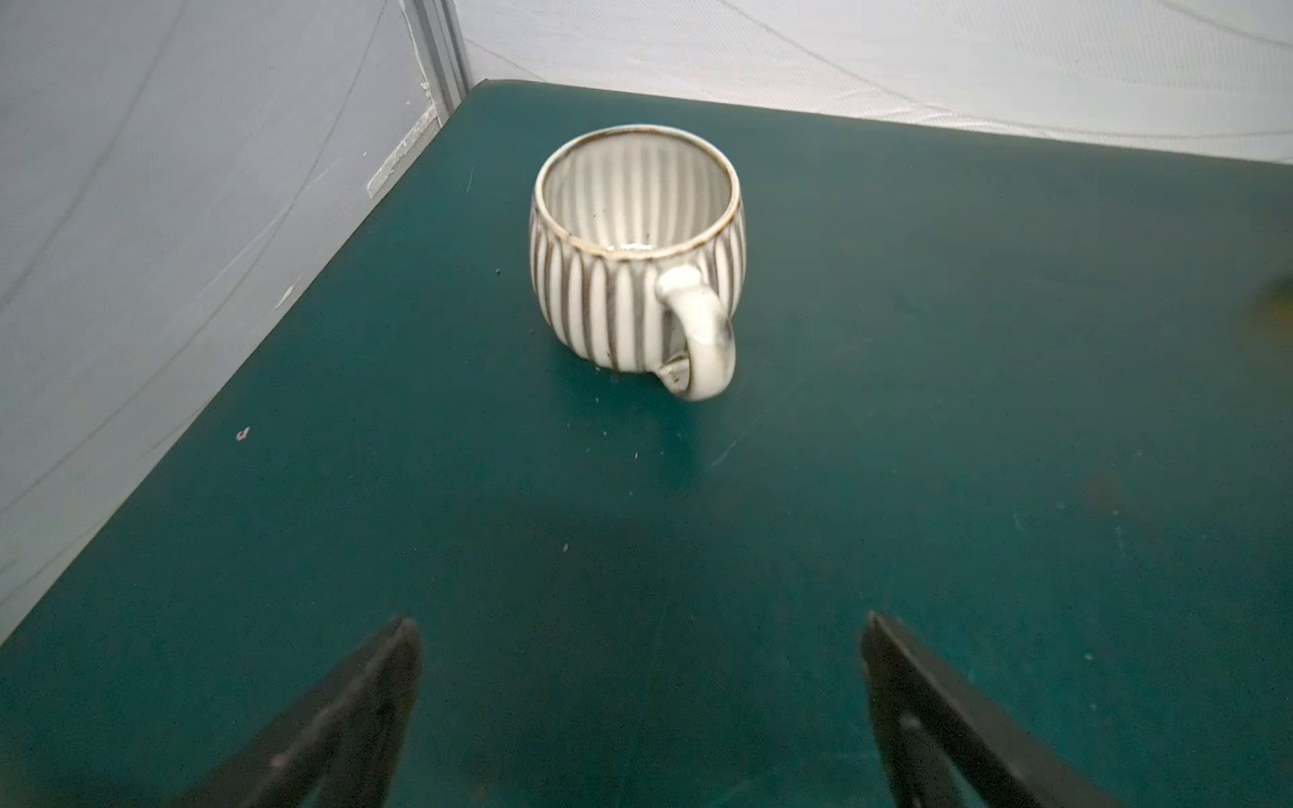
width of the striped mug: 8.9 cm.
